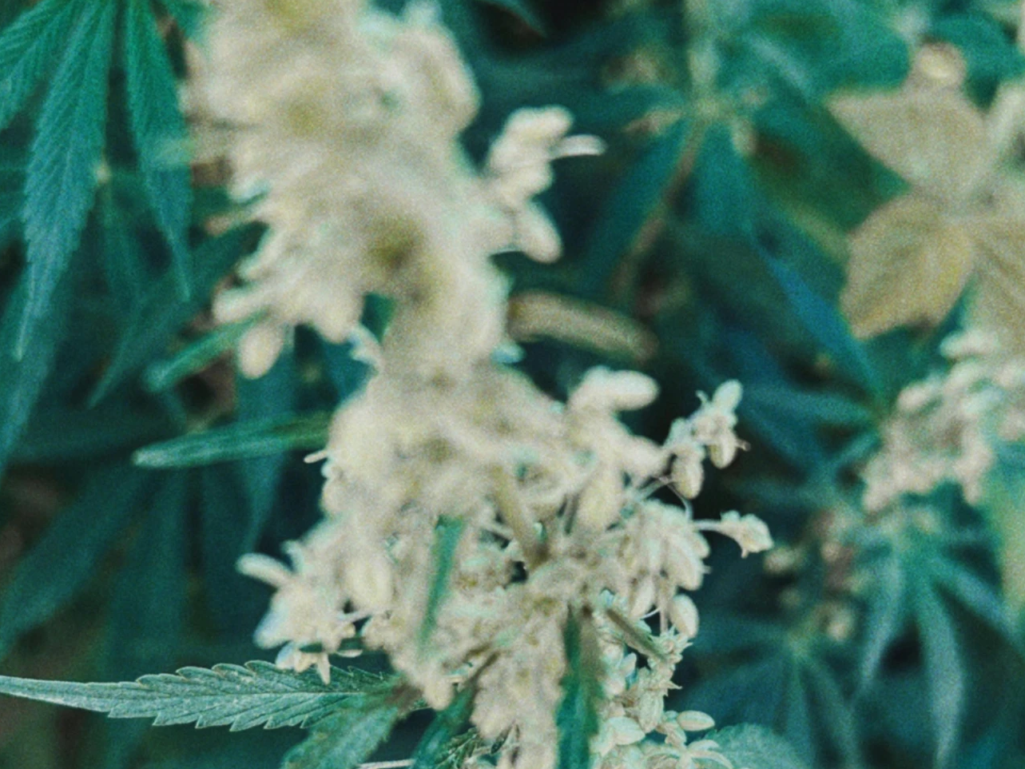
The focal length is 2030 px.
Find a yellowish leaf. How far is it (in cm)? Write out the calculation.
Position in the image: (921, 137)
Opposite edges: (838, 97), (988, 169)
Apparent span = √((988 − 838)² + (169 − 97)²) = 166 px
Real span ≈ 2.7 cm
Depth = focal length × real span ÷ apparent span = 2030 × 2.7 ÷ 166 = 33.0 cm
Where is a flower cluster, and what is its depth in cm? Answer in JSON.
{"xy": [489, 550], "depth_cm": 19.8}
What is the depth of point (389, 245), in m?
0.167
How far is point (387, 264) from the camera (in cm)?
16.8
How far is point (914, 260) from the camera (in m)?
0.315
